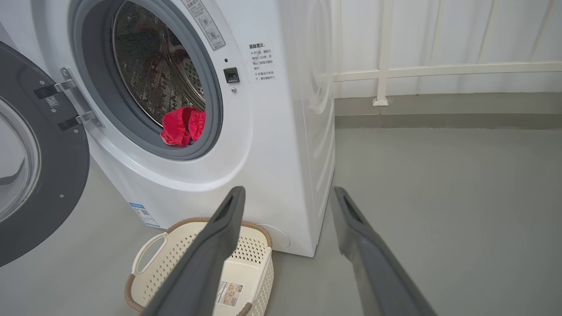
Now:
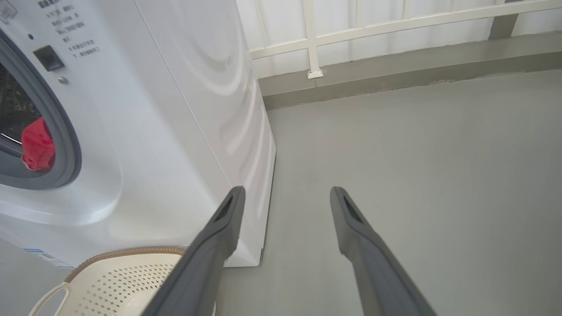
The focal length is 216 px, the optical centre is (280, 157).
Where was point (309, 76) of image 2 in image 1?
[374, 103]
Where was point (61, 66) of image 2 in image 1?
[237, 81]
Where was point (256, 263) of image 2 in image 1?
[312, 255]
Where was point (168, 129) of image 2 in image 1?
[295, 133]
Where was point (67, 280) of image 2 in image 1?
[168, 231]
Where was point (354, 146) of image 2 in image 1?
[412, 175]
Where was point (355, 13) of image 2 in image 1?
[429, 52]
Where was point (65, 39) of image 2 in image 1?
[255, 68]
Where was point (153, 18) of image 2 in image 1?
[300, 59]
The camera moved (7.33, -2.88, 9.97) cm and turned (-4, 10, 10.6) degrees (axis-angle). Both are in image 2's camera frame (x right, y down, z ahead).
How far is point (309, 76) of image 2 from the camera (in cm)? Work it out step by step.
Match in image 1: (374, 103)
Lens distortion: small
Without the rotation = (374, 103) rotated by (4, -10, -10.6) degrees = (321, 78)
Disparity in x = 321 − 309 = 12 px
Pixels from centre = 321 − 280 = 41 px
Depth = (focal length × move right − pixels from centre × move ahead) ÷ disparity = (216 × 7.33 − 41 × 9.97) ÷ 12 = (1583.28 − 408.77) ÷ 12 = 1174.51 ÷ 12 = 97.9 cm
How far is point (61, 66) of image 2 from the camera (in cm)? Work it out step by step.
Match in image 1: (237, 81)
Lens distortion: too large to triangulate
Depth by eye ≈ 20.1 cm
